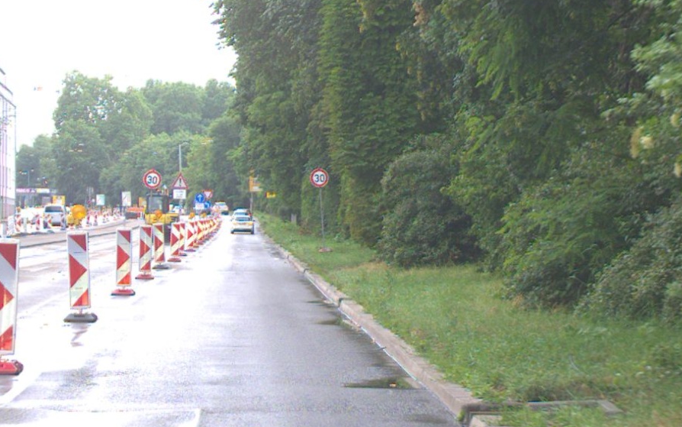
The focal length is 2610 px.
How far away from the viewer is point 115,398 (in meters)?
21.0

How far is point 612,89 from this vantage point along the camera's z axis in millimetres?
37093

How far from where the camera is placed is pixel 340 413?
20304mm

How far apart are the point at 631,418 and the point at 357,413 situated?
2.81 metres

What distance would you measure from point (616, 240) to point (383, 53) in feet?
107

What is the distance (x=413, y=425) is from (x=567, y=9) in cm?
1248

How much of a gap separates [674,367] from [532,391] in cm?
112

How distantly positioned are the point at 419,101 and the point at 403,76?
3.24 feet

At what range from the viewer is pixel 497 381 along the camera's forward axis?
20523 millimetres

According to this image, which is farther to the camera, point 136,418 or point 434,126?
point 434,126

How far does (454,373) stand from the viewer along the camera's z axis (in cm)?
2330

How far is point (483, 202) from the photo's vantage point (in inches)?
2273

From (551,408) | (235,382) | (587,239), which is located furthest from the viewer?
(587,239)

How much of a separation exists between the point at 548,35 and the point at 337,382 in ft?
30.0

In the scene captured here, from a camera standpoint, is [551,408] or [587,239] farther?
[587,239]

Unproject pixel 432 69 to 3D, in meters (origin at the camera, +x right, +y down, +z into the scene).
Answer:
(2.19, -3.43, 63.19)

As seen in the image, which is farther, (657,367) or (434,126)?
(434,126)

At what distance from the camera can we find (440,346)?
26.6 meters

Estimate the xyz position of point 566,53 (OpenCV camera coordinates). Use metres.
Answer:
(2.70, -1.90, 31.45)

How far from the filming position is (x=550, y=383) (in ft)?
65.4

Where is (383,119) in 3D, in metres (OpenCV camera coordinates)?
(1.03, -2.26, 63.61)

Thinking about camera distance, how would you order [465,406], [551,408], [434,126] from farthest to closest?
[434,126] → [465,406] → [551,408]

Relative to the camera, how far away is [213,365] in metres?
25.4
